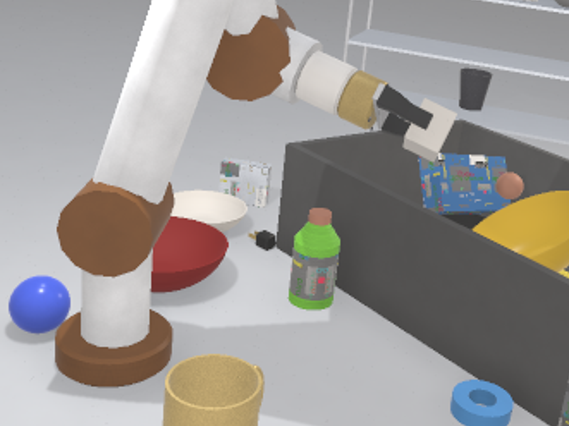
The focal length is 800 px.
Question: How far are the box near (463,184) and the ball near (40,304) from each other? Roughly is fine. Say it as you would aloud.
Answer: Sixty-one centimetres

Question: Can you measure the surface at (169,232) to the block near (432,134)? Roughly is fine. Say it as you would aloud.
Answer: Fifty-two centimetres

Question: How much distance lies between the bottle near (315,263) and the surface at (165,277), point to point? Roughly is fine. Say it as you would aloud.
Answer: Nineteen centimetres

